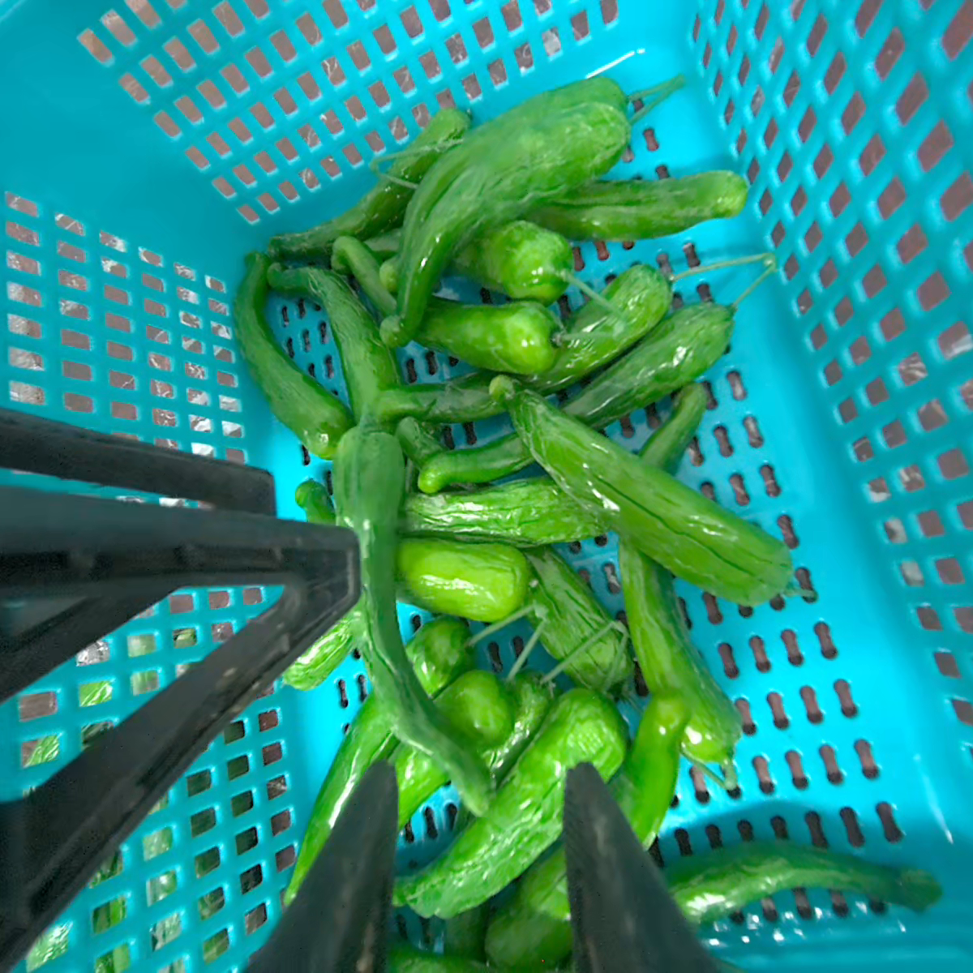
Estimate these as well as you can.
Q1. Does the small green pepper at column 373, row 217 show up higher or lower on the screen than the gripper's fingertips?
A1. higher

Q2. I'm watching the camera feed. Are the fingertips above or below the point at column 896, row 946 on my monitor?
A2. above

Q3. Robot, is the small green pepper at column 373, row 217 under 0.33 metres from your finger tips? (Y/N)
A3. Y

